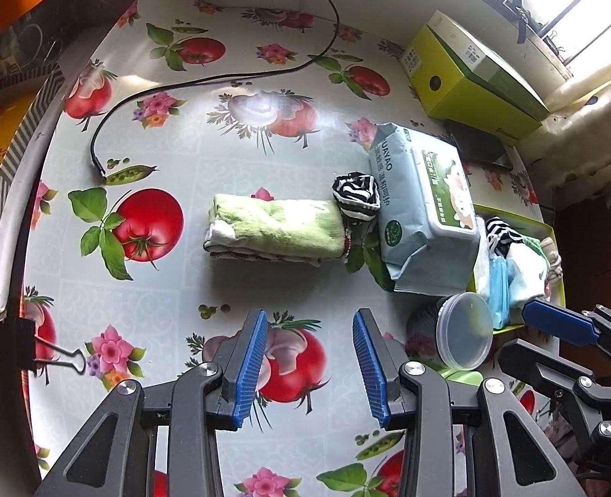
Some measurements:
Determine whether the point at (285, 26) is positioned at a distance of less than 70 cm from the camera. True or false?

true

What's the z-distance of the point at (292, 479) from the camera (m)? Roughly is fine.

0.18 m

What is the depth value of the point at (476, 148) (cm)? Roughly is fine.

37 cm

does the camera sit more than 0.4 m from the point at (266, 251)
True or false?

false

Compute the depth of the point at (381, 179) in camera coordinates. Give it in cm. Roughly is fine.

26 cm

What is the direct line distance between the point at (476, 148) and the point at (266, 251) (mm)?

386 mm

